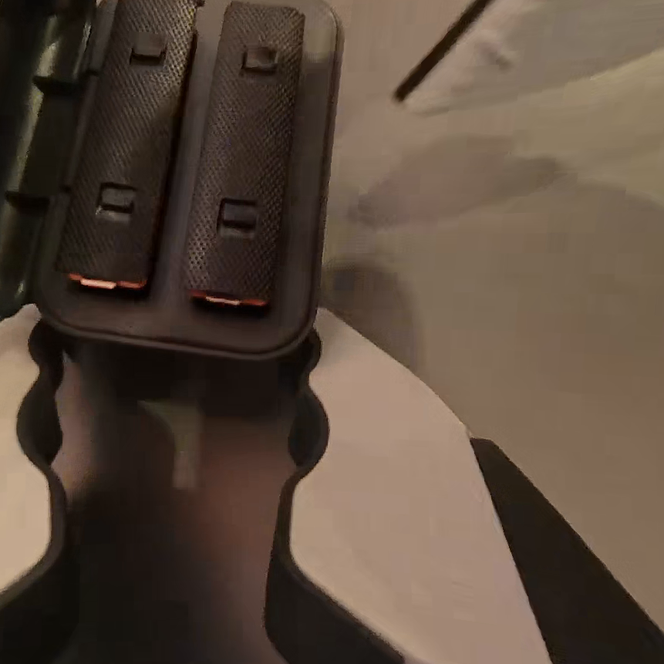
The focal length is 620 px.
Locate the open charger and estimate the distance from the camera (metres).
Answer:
(317, 180), 0.109 metres

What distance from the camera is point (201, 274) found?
96 mm

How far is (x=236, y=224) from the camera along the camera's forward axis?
10.0 centimetres

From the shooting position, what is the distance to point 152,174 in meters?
0.100

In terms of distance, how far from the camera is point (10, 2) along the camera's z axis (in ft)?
0.309

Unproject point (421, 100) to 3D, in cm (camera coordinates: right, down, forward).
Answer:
(1.0, -2.8, 8.4)

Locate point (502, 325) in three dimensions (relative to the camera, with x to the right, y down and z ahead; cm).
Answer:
(3.5, -0.1, 15.4)

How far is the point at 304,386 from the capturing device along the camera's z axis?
0.343 feet

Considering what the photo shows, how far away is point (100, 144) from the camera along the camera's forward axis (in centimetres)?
10.0

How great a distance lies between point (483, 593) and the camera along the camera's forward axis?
0.243 ft

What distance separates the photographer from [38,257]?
9.8cm
